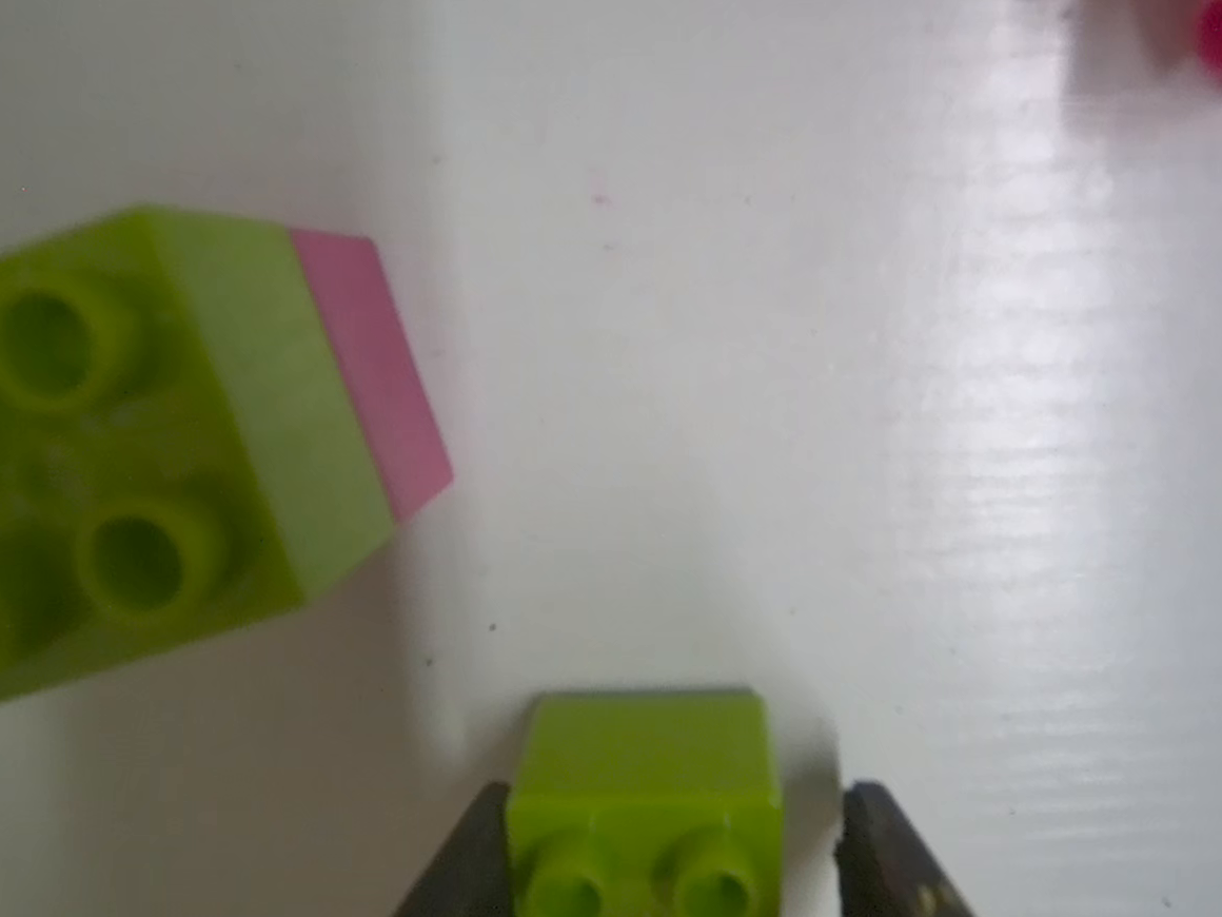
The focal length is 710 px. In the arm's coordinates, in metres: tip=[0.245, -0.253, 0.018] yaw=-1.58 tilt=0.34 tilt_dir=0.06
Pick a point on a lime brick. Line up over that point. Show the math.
Lime brick: pixel (649, 882)
Spot straight below the gripper: (685, 818)
Offset right in the image: about -0.003 m
Offset up in the image: about 0.003 m
Image right, in the arm's axes = (cos(yaw), sin(yaw)) = (cos(-1.58), sin(-1.58)) = (-0.009, -1.000)
Image up, in the arm's axes = (-sin(yaw), cos(yaw)) = (1.000, -0.009)
Move = offset right * image right + offset up * image up = -0.003 * (-0.009, -1.000) + 0.003 * (1.000, -0.009) = (0.003, 0.003) m
Goal = tip + move = (0.245, -0.253) + (0.003, 0.003) = (0.248, -0.250) m
Distance to move = sqrt(0.003^2 + 0.003^2) = 0.004 m
Already lined up (within 0.02 m)? 0.004 < 0.02, so yes
